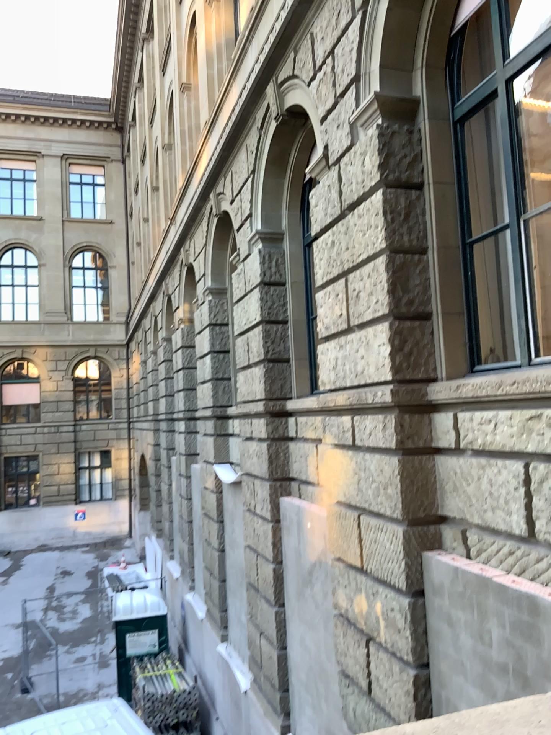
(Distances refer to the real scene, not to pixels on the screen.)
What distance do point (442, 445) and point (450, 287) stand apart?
121 cm

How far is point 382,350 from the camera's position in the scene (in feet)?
15.7

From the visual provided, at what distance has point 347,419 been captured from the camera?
4.93 m

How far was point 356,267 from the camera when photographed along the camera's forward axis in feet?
16.1

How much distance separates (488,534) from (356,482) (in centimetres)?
123

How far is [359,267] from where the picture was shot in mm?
4879

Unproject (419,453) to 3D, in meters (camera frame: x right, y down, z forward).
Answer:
(1.07, 0.70, 4.54)

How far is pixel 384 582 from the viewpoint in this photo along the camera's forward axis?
15.6 ft

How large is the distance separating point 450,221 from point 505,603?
2753 millimetres

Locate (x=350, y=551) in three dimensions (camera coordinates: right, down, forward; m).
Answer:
(0.61, 1.54, 4.93)

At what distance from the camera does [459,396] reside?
167 inches

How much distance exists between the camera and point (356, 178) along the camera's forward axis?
4.93 metres

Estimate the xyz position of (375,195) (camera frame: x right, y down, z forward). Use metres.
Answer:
(0.79, -1.28, 4.78)

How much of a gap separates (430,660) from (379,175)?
3.60 meters

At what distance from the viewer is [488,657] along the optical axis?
365 centimetres

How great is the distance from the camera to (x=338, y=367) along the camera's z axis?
498 centimetres
